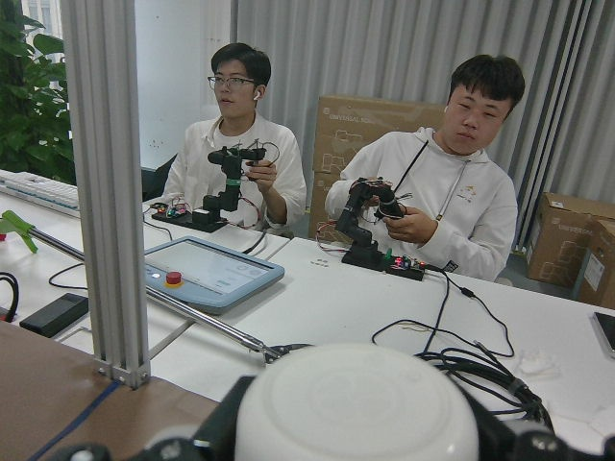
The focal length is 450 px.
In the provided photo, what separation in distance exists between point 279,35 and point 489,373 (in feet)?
9.942

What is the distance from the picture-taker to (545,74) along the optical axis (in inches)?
107.57

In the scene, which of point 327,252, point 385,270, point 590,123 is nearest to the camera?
point 385,270

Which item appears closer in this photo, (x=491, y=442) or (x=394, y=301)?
(x=491, y=442)

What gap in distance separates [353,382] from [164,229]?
1.131 meters

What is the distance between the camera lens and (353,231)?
1.095 m

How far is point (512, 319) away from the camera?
91.6 cm

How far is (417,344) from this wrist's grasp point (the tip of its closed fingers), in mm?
692

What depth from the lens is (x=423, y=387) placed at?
12.3 cm

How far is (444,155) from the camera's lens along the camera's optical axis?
4.513 feet

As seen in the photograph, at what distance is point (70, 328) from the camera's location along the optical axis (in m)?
0.754

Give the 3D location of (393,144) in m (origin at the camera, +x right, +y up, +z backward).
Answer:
(0.276, 0.283, -1.469)

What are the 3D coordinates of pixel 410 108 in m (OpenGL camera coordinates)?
(0.617, 0.747, -2.724)

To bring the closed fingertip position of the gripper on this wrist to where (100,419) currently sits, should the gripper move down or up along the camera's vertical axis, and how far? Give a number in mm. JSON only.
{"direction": "down", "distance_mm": 151}

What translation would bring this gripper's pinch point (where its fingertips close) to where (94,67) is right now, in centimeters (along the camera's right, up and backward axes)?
(-20.9, 20.7, -24.9)

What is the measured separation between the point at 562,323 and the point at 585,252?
198.9 cm

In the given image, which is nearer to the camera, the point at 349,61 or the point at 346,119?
the point at 346,119

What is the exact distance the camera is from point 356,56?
122.50 inches

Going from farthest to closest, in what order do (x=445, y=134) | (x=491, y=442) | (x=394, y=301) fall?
(x=445, y=134), (x=394, y=301), (x=491, y=442)

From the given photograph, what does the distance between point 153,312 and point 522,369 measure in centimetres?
65.7

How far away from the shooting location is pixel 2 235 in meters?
1.027

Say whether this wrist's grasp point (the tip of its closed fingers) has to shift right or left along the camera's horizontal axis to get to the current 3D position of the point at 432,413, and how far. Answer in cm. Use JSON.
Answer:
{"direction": "right", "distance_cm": 2.0}

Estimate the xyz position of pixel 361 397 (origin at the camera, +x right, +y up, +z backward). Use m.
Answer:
(0.014, -0.045, -0.119)

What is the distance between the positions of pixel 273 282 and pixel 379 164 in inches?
27.51

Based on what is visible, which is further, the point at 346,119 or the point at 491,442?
the point at 346,119

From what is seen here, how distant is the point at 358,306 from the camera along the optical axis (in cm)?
91.2

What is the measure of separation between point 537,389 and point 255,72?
1239 millimetres
